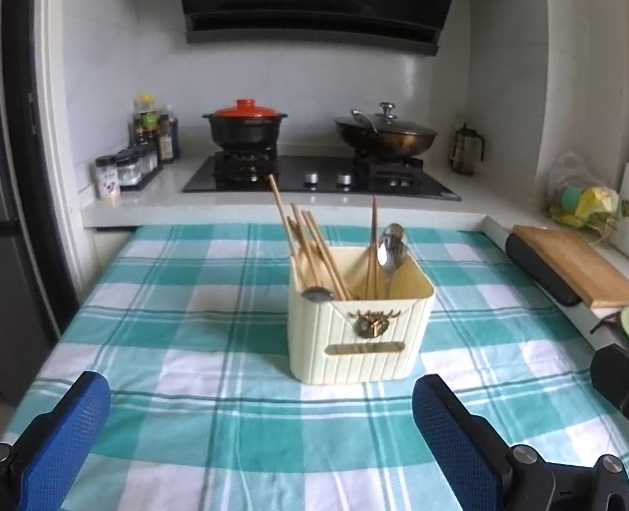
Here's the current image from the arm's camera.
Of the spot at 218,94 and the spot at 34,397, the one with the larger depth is the spot at 218,94.
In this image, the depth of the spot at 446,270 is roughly 28.1 inches.
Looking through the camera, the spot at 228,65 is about 45.9 inches away.
